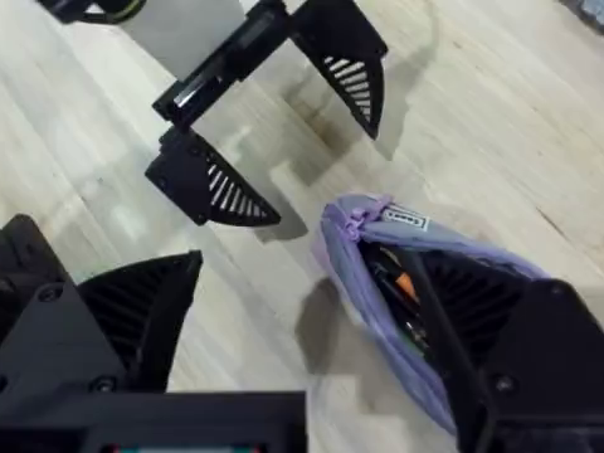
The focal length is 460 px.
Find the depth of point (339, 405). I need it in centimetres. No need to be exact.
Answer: 40 centimeters
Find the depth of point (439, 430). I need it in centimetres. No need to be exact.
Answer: 38 centimeters
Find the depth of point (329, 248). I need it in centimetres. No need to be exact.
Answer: 38 centimeters
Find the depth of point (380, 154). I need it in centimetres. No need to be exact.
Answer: 42 centimeters
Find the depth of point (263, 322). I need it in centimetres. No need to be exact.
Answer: 43 centimeters
